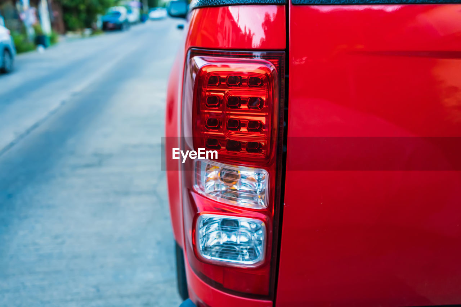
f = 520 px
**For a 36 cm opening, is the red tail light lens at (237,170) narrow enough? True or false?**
True

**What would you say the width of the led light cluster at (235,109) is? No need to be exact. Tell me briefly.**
About 14 cm across.

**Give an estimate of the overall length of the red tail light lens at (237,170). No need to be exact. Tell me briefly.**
Best guess, 43 cm.

